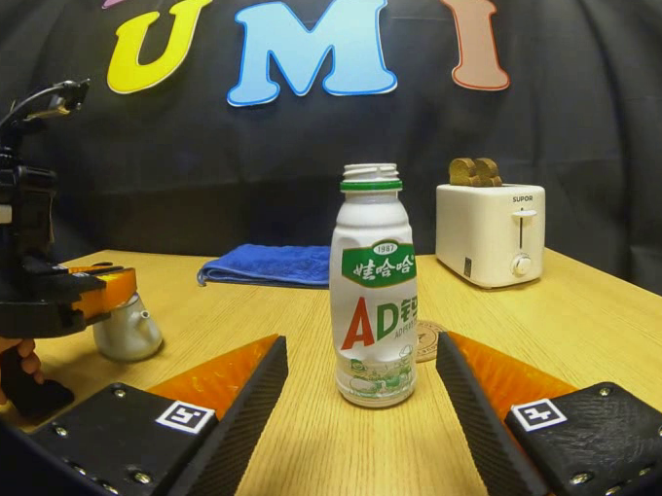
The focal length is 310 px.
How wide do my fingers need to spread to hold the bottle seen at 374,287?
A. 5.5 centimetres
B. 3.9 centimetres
A.
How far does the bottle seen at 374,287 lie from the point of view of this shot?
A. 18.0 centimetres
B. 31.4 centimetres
A.
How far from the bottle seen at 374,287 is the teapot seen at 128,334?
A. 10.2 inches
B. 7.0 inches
A.
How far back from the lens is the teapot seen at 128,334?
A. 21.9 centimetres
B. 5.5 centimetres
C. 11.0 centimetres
A.
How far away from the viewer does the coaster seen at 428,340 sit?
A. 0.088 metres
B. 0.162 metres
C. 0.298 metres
C.
